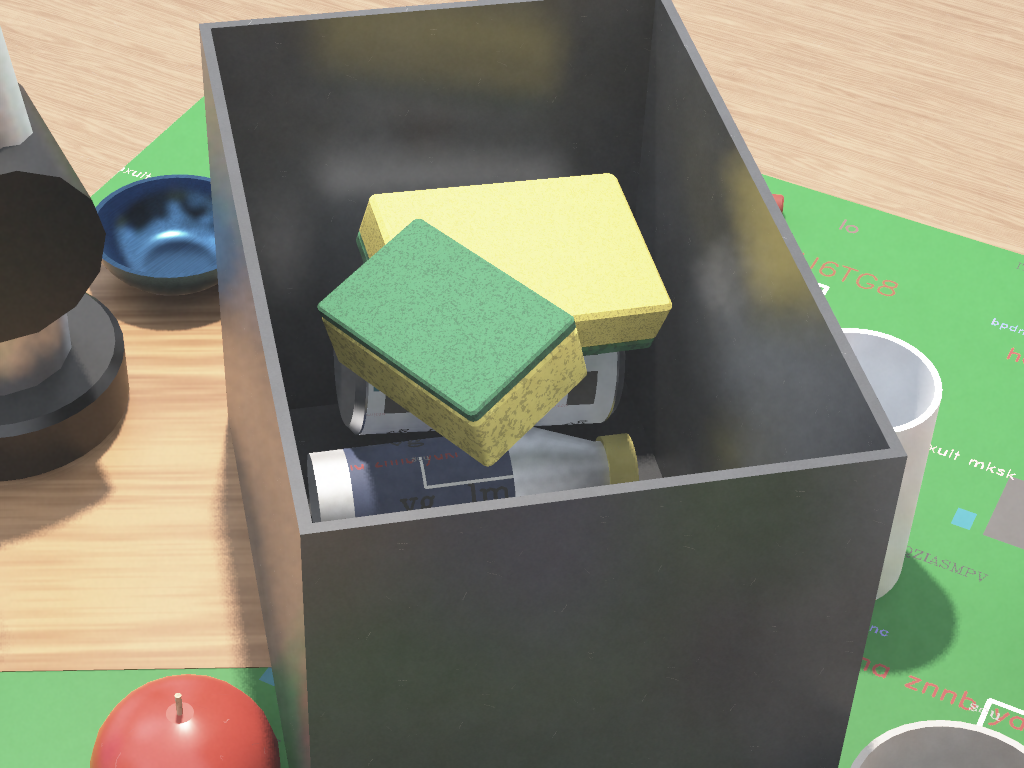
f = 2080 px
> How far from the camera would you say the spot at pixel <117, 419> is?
0.995 metres
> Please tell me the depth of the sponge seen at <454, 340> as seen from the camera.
0.765 metres
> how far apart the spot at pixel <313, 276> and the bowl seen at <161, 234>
0.177 metres
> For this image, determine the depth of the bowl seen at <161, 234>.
1.105 metres
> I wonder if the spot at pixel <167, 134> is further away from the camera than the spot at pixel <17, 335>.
Yes
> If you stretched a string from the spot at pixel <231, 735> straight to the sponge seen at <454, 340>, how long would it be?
0.172 metres
